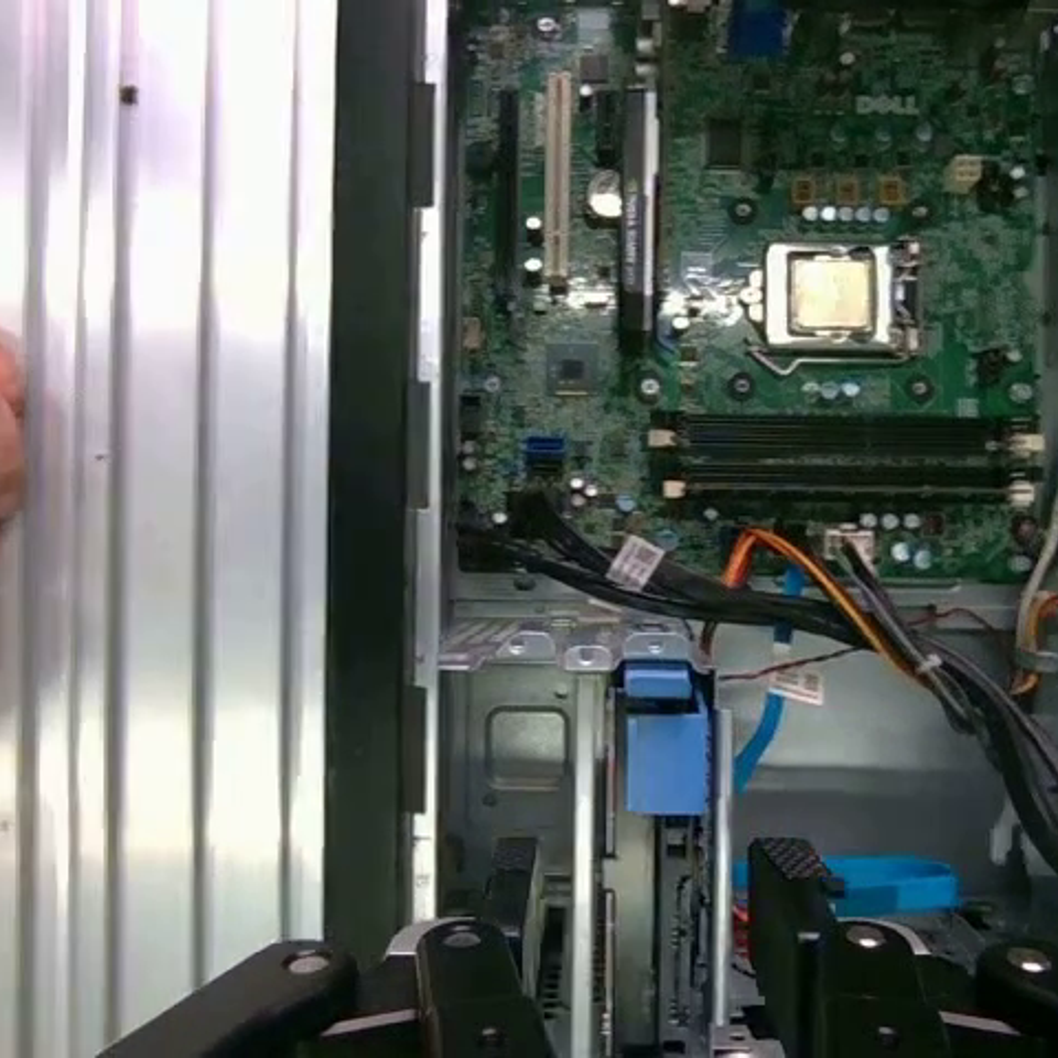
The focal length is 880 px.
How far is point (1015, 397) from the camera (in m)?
0.369
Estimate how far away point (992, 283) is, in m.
0.370
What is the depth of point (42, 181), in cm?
39.6
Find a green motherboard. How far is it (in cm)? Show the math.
Position in the image: (814, 177)
Endpoints: (462, 285), (1040, 293)
Size in the image = sqrt((1040 - 462)^2 + (293 - 285)^2) = 578 px
Actual size ≈ 24.7 cm
Depth = focal length * actual size / size in the image = 880 * 24.7 / 578 = 37.6 cm
